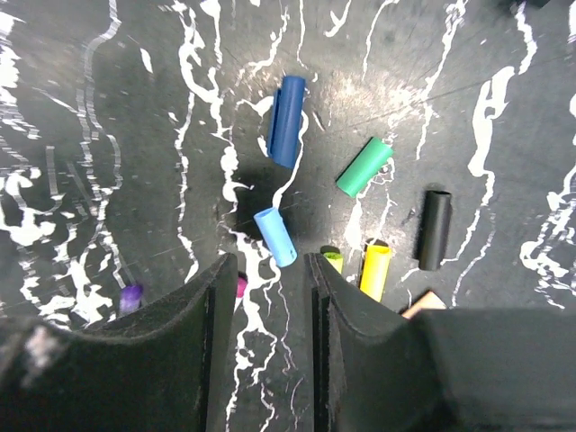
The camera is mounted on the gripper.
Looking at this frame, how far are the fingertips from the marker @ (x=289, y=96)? Looks like 7.5 centimeters.
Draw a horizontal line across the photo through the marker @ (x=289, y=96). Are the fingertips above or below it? The fingertips appear below the marker @ (x=289, y=96) in the photo.
